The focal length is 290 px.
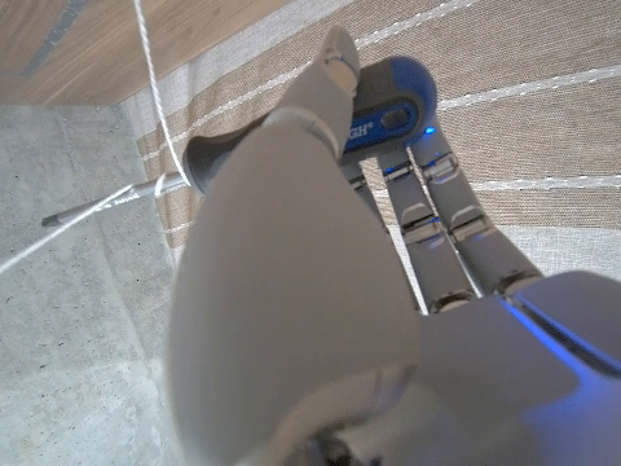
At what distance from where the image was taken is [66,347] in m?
0.75

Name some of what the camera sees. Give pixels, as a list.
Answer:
- rod [92,207]

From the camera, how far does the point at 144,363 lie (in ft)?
2.89

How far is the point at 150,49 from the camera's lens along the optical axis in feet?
1.82

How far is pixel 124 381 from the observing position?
83.9 cm

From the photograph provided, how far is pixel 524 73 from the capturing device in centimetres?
34.9

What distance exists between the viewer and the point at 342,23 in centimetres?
43.9

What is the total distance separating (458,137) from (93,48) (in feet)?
2.05

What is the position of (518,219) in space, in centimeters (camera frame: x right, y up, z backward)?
(27.6, 1.6, -37.7)

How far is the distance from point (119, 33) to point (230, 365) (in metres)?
0.61

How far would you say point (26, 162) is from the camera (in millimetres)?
745

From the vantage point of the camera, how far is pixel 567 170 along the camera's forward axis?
0.34 meters

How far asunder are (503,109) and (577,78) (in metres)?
0.07

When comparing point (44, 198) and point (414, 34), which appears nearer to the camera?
point (414, 34)

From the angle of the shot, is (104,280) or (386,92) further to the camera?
(104,280)

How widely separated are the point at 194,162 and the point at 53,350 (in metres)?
0.92

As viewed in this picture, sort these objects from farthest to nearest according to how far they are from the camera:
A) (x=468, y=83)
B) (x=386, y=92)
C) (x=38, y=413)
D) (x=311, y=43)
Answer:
1. (x=38, y=413)
2. (x=311, y=43)
3. (x=468, y=83)
4. (x=386, y=92)

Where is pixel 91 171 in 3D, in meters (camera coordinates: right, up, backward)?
(-0.631, 0.161, -0.844)
